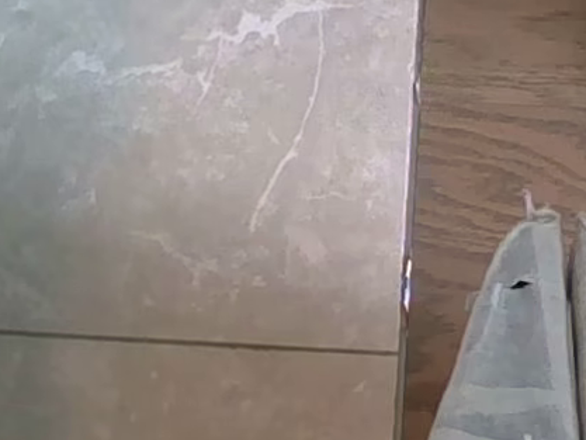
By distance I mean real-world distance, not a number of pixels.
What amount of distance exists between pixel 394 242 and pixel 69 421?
24.4cm

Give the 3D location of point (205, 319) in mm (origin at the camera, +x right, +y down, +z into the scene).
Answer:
(-53, 67, 622)

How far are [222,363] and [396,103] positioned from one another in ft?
0.686

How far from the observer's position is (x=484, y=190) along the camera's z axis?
603 millimetres

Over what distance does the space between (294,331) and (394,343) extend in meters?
0.067

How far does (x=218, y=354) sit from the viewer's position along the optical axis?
0.617 meters

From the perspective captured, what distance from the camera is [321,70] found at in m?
0.633

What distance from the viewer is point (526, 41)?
60.9cm

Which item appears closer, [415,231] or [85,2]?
[415,231]

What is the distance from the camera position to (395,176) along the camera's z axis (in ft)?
2.016

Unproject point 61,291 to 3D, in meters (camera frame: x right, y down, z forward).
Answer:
(-0.148, 0.049, 0.643)

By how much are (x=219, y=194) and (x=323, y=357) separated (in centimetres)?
13.0

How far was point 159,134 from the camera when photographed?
2.120ft

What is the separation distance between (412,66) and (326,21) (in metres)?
0.066

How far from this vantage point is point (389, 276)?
0.606 metres

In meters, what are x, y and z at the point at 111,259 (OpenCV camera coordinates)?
(-0.115, 0.027, 0.640)

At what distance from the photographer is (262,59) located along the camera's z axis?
641 mm

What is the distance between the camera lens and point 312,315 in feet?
2.001

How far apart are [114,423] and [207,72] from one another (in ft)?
0.795
